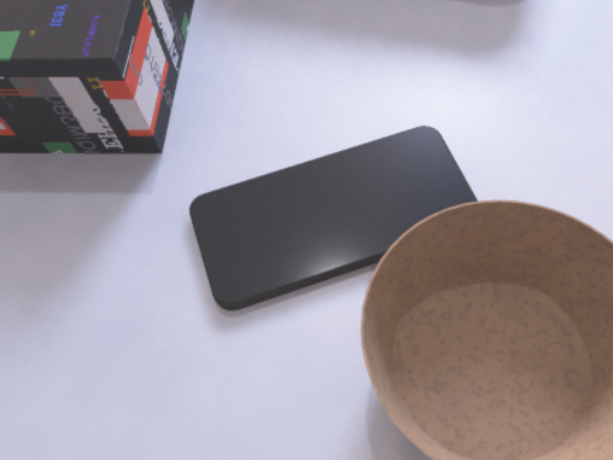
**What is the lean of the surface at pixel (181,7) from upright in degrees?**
0°

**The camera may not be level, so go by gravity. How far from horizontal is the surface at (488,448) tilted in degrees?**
0°

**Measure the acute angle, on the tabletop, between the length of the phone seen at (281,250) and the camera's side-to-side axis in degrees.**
18°

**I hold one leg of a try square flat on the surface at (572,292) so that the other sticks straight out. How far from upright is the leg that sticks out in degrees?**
71°

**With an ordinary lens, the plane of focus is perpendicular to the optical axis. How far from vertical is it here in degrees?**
59°

